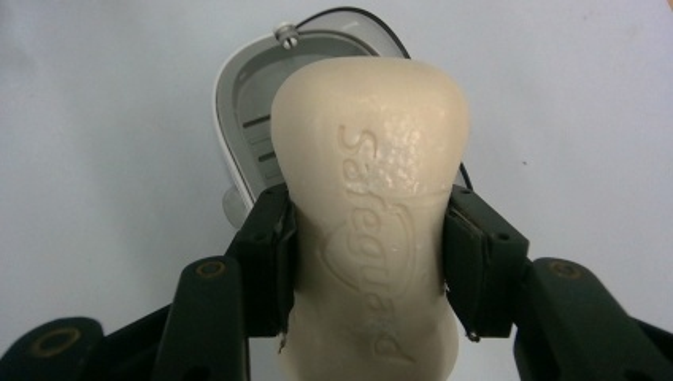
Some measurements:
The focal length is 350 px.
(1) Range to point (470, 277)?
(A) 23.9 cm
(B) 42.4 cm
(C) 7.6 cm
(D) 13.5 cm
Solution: (C)
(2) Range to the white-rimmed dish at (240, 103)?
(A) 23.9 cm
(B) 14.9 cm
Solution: (B)
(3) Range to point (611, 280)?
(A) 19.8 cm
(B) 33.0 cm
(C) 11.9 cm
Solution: (A)
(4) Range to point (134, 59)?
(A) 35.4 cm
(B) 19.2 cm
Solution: (B)
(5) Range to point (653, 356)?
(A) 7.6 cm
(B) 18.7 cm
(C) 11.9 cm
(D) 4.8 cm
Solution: (D)
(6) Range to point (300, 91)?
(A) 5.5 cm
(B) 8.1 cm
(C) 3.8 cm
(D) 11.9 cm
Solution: (B)
